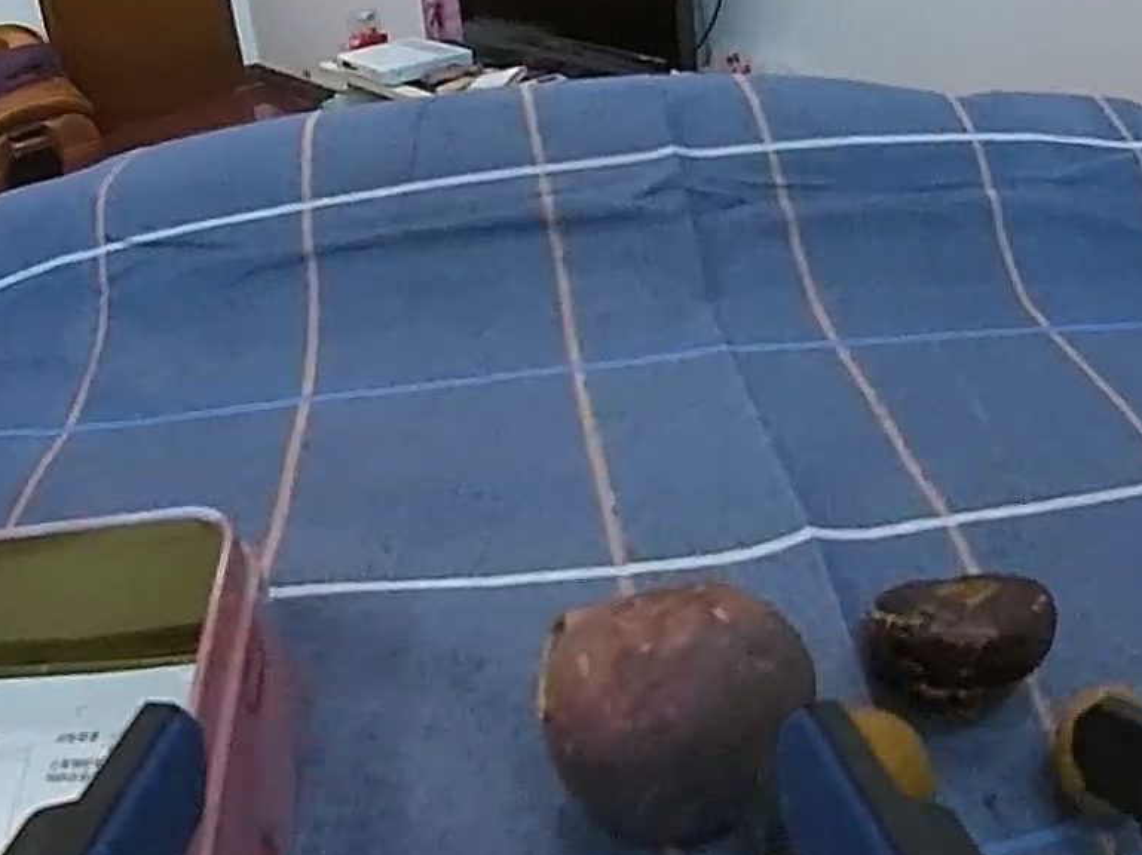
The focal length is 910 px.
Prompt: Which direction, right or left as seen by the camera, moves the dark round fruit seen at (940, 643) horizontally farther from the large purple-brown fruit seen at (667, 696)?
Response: right

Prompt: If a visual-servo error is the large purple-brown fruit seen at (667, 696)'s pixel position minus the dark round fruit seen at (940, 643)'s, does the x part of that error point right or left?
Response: left

